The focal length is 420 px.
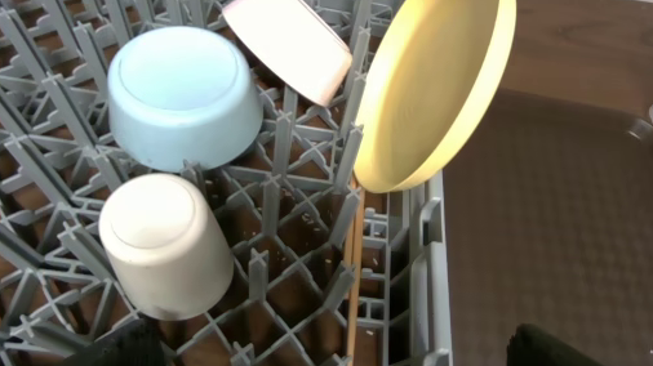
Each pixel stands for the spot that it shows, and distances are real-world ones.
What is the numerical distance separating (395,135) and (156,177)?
0.191m

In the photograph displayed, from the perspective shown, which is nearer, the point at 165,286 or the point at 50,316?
the point at 165,286

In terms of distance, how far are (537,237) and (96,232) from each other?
1.235 ft

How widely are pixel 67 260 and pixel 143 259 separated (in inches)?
4.99

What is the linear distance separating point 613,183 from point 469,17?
0.269 meters

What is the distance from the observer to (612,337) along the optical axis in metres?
0.345

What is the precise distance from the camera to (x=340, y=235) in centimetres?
32.4

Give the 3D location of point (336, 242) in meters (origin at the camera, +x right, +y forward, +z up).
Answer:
(0.008, 0.337, -0.048)

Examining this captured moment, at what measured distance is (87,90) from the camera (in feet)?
1.257

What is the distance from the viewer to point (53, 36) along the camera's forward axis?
422 millimetres

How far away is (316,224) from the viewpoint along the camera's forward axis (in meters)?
0.358

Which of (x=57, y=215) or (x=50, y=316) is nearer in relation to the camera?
(x=50, y=316)

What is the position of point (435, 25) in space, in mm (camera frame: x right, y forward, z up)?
(88, 341, 128)

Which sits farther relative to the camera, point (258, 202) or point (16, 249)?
point (258, 202)

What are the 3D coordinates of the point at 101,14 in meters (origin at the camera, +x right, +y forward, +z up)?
(-0.231, 0.436, 0.172)

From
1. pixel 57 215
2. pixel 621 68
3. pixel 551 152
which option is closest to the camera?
pixel 57 215

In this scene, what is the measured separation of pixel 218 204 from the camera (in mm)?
357

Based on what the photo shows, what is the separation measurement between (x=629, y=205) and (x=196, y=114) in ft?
1.401

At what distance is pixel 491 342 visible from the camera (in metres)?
0.328

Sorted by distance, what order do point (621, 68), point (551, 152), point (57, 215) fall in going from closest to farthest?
point (57, 215)
point (551, 152)
point (621, 68)

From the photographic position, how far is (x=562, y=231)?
1.287ft

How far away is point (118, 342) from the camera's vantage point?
0.265ft

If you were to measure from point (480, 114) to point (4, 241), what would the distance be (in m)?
0.295
